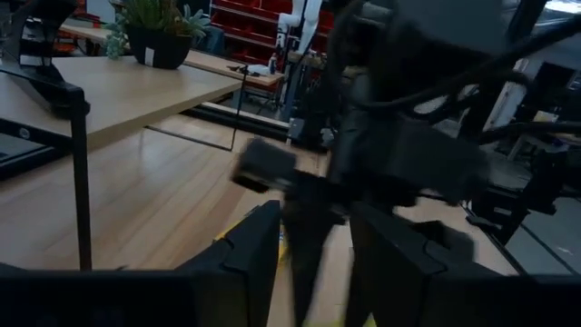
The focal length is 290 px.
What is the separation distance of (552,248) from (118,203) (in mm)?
3054

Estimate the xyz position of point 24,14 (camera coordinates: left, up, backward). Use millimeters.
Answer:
(210, 119, -229)

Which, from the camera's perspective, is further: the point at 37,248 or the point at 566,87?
the point at 566,87

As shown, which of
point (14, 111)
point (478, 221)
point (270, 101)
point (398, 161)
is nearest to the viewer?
point (398, 161)

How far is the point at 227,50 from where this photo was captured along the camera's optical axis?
353.8 cm

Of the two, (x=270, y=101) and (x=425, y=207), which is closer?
(x=425, y=207)

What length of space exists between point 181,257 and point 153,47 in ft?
1.101

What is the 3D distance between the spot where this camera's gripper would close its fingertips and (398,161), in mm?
79

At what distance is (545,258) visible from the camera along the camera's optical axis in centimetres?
215.4

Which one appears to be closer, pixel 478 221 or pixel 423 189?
pixel 423 189

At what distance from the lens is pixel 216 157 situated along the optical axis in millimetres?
571

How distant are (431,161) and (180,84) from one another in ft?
1.214

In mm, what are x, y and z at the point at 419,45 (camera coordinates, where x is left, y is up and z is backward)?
(-70, 66, -161)

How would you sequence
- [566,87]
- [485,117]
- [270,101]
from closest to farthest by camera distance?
[485,117] < [270,101] < [566,87]

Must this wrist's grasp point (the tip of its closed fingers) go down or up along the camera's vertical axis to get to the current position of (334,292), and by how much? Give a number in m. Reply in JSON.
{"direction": "down", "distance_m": 0.124}

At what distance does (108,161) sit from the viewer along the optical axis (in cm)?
46.3

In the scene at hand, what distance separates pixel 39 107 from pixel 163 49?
0.925 ft

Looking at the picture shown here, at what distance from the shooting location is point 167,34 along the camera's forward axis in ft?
1.499

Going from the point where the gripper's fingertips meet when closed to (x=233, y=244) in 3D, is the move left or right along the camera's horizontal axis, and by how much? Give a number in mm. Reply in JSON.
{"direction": "left", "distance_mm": 24}

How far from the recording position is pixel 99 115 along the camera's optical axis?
9.75 inches

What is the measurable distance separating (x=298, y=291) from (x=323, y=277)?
6.17 inches

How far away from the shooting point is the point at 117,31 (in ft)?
1.513

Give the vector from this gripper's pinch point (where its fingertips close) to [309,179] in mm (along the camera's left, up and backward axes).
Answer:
(-1, 10, -95)

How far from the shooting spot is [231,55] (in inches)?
139.33

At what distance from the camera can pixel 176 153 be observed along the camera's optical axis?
55.0cm

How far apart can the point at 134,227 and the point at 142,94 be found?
0.156 meters

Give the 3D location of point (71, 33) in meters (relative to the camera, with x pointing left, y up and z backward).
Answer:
(1.632, 0.979, -2.143)
